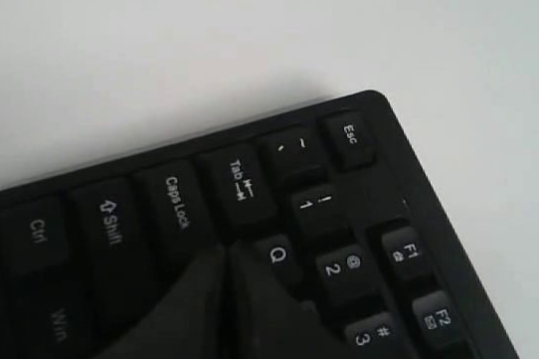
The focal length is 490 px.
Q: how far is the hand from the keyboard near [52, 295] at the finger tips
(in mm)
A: 45
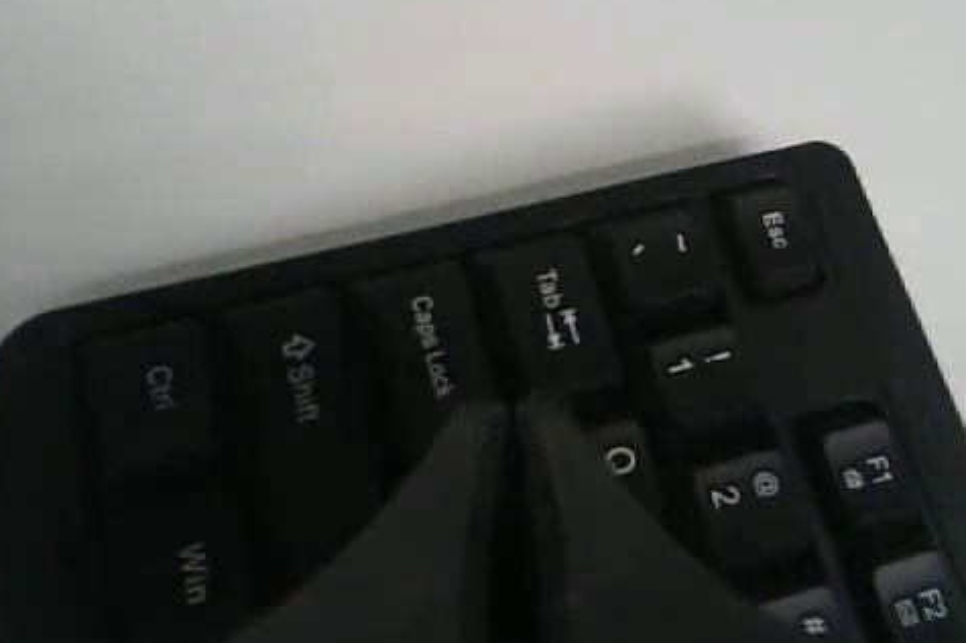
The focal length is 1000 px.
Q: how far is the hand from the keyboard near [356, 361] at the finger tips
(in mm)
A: 35
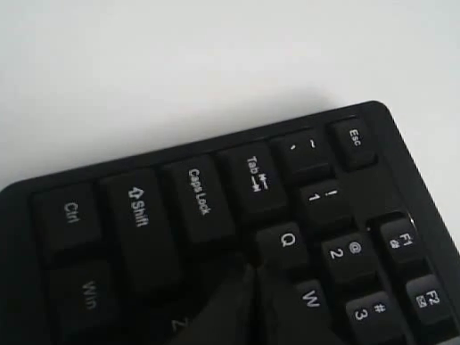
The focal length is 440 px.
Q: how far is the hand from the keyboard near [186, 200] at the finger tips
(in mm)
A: 41
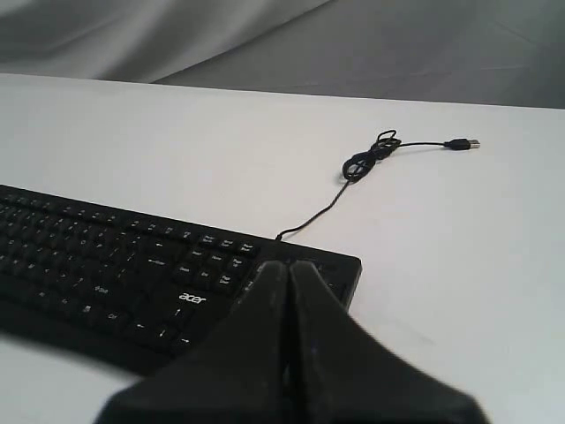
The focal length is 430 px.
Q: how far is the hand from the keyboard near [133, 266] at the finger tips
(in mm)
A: 279
